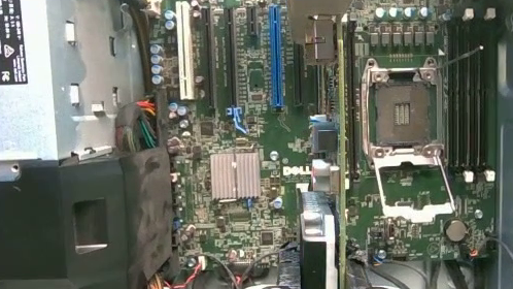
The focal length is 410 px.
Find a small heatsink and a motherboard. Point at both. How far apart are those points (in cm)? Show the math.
Small heatsink: pixel (236, 174), depth ≈ 37.7 cm
Motherboard: pixel (230, 107), depth ≈ 36.5 cm
Gap in the image plane ≈ 6.1 cm
Depth gap = 37.7 - 36.5 = 1.2 cm
Total distance = √(gap in the image plane² + depth gap²) = √(6.1² + 1.2²) = 6.2 cm
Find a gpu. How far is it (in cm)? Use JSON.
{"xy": [320, 267], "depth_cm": 12.7}
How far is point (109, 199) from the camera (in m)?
0.257
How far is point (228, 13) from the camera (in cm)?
36.6
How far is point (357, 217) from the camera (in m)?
0.389
